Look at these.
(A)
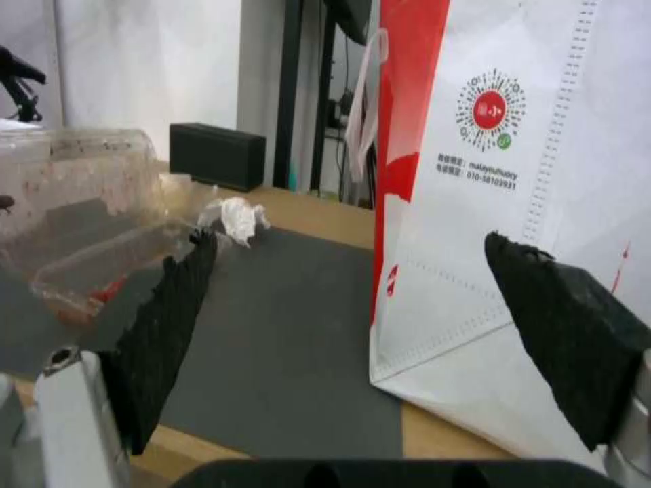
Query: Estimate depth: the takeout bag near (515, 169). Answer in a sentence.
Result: I'd estimate 23.5 centimetres.
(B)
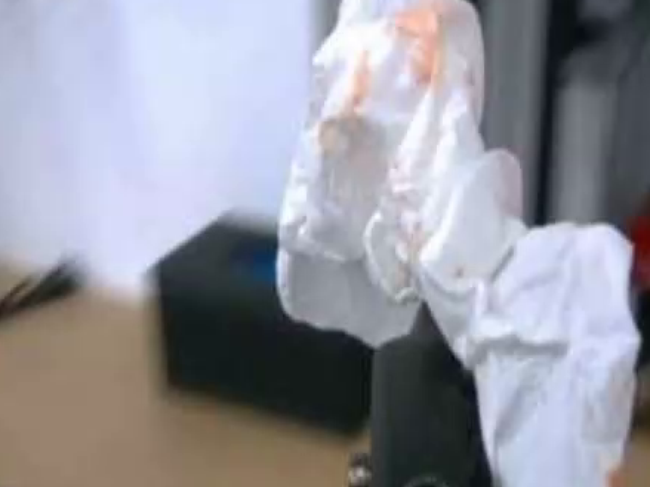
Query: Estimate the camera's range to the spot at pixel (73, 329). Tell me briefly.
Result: Approximately 79.6 centimetres.
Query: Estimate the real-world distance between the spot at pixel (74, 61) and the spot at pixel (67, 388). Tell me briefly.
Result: Roughly 27.8 centimetres in a straight line.
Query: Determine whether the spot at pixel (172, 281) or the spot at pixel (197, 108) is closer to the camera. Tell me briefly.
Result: Looks like the spot at pixel (172, 281).
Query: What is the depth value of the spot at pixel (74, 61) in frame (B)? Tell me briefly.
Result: Looks like 82.2 centimetres.
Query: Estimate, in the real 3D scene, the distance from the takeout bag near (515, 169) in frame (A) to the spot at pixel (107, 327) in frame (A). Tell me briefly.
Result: approx 25.1 centimetres
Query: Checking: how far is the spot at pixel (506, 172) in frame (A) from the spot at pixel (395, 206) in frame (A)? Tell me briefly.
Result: Around 8.8 centimetres.
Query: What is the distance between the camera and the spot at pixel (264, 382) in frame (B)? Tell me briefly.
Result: 62.7 centimetres or so.
